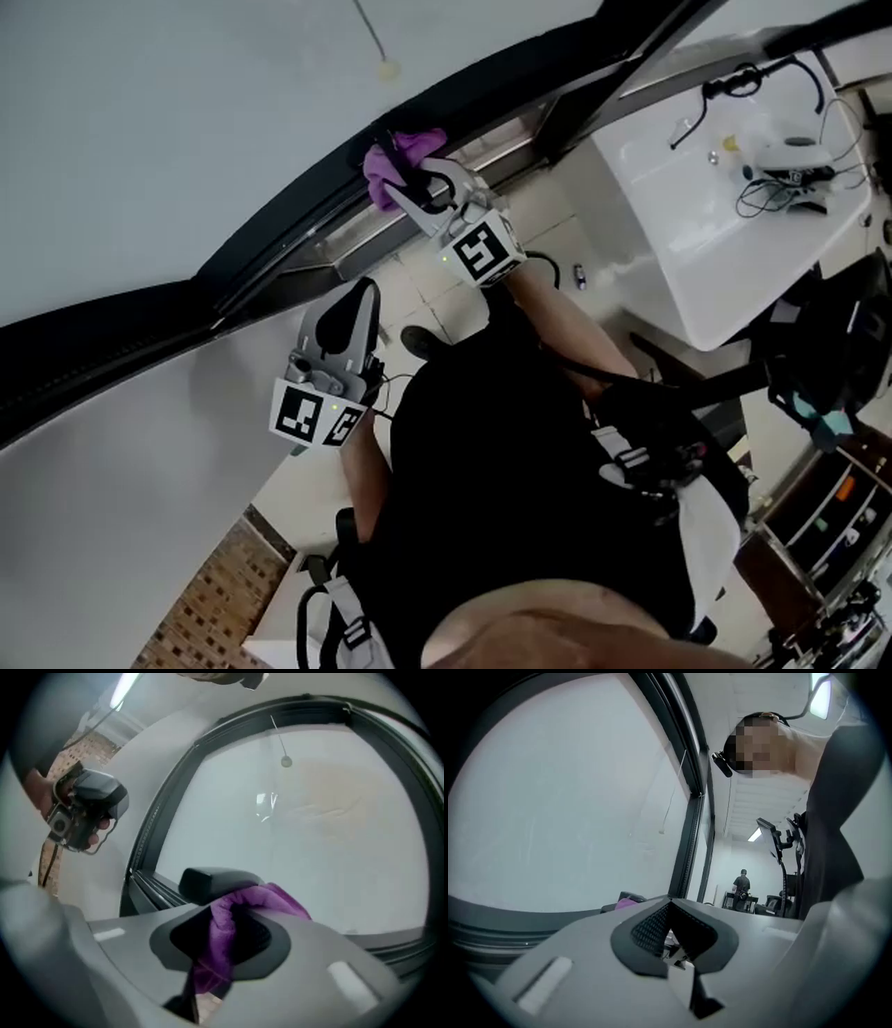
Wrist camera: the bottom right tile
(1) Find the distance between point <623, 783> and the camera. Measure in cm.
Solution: 25.9 centimetres.
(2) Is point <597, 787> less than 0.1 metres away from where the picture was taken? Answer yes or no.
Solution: No.
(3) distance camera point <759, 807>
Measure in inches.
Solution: 77.7 inches.
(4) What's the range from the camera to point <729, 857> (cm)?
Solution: 345.0 centimetres.
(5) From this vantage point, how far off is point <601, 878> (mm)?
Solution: 247 millimetres.
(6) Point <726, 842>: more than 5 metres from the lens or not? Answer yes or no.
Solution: No.
